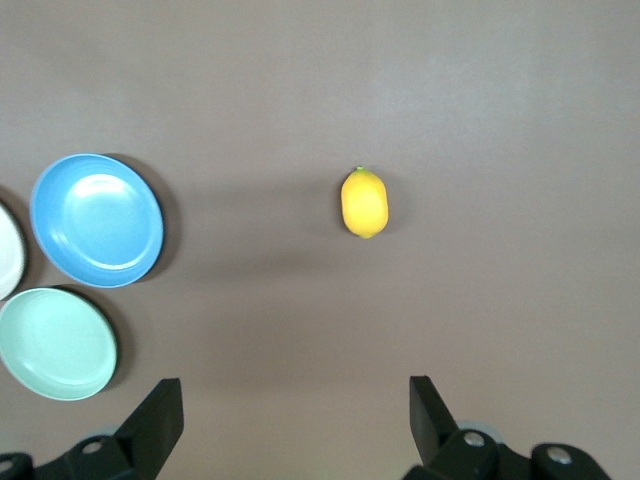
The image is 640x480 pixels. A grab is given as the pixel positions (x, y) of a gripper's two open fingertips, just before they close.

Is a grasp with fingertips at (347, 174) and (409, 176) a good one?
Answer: No

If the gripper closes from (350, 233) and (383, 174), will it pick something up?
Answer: Yes

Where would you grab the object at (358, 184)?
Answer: [[334, 203], [393, 200]]

